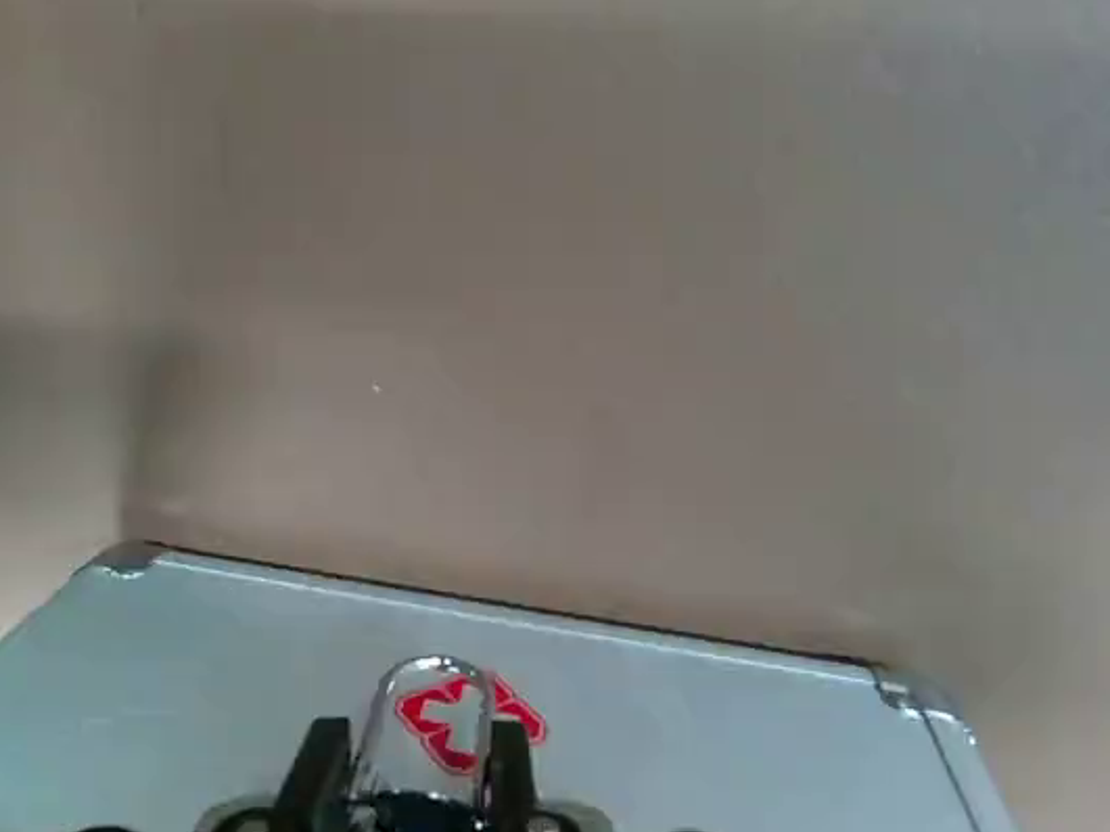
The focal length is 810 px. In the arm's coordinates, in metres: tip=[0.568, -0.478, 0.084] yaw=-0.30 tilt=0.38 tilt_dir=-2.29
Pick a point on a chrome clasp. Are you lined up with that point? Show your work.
Chrome clasp: at (431, 709)
Going straight down, the gripper lands at: (422, 763)
Error right in the image ≈ -0.002 m
Error up in the image ≈ -0.006 m, ignoring height (the point only appears above the landing spot because of the viewpoint)
Image right, in the arm's axes = (cos(yaw), sin(yaw)) = (cos(-0.30), sin(-0.30)) = (0.955, -0.296)
Image up, in the arm's axes = (-sin(yaw), cos(yaw)) = (0.296, 0.955)
Move = error right × image right + error up × image up = -0.002 × (0.955, -0.296) + (-0.006) × (0.296, 0.955) = (-0.004, -0.005) m
Target = tip + move = (0.568, -0.478) + (-0.004, -0.005) = (0.564, -0.483) m
Length of the move = √((-0.004)² + (-0.005)²) = 0.006 m
Lined up (within 0.02 m)? 0.006 < 0.02, so yes
